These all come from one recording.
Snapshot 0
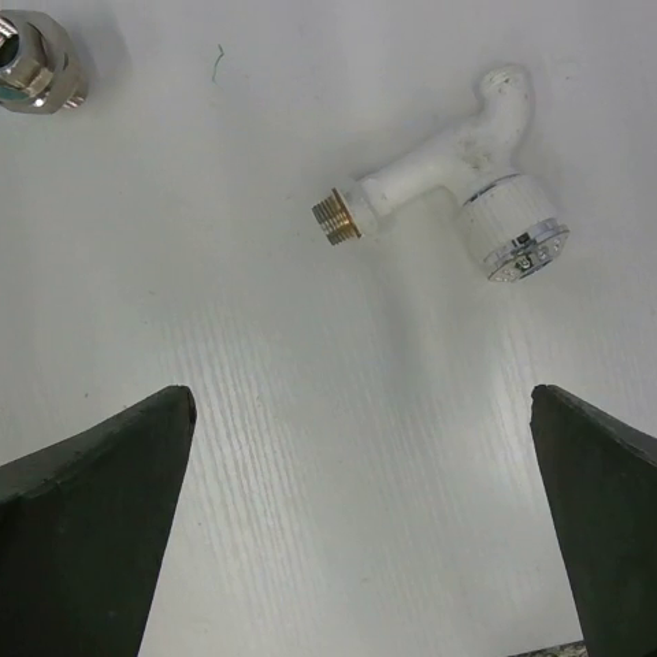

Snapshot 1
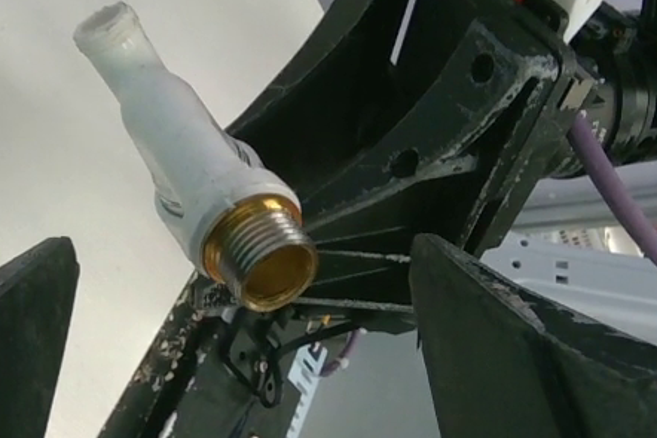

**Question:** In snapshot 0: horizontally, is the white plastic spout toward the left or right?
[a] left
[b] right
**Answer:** b

